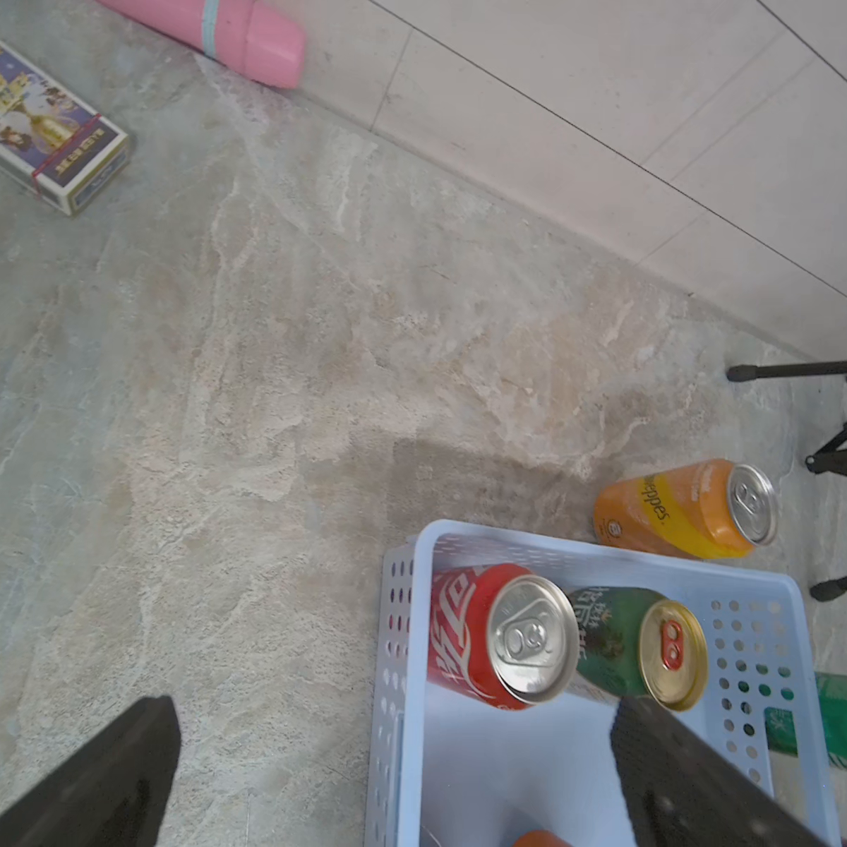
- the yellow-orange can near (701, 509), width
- 6.1 cm.
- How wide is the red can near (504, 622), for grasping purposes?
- 7.2 cm.
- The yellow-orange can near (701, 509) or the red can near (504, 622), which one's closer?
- The red can.
